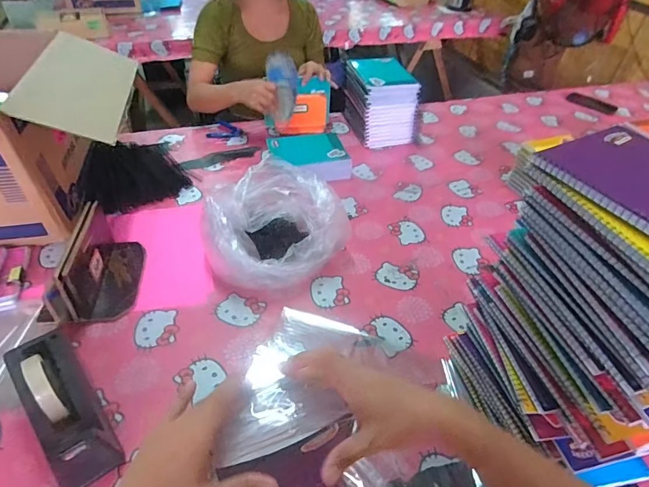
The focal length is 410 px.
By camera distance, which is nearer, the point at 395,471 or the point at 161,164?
the point at 395,471

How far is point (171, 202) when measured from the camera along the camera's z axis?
3.318 ft

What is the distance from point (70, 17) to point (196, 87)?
47.06 inches

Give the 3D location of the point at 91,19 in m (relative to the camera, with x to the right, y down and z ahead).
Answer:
(-1.094, -1.053, 1.922)

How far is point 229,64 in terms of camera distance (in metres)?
1.292

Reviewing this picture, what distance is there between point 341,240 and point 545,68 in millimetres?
2115

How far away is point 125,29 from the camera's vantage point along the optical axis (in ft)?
6.808

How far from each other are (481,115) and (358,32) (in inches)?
42.44

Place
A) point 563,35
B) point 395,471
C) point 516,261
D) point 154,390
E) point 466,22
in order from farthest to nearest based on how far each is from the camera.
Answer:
point 466,22 → point 563,35 → point 154,390 → point 395,471 → point 516,261

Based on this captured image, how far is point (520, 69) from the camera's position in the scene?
2.388 metres

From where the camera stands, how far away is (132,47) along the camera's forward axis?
1.917 metres

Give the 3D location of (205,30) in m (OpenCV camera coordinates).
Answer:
(-0.363, -0.650, 1.248)

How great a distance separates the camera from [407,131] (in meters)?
1.224

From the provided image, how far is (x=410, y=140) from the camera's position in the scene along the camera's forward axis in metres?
1.244

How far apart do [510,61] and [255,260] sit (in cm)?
235.6

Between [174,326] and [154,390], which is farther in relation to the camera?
[174,326]

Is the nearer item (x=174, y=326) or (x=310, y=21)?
(x=174, y=326)

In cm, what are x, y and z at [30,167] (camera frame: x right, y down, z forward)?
(-55.0, -14.1, 76.4)

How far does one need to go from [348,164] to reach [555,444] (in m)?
0.777

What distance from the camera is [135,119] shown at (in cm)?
248.4

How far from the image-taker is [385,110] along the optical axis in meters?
1.167

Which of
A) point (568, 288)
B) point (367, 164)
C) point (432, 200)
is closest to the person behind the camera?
point (568, 288)

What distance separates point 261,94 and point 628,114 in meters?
1.367
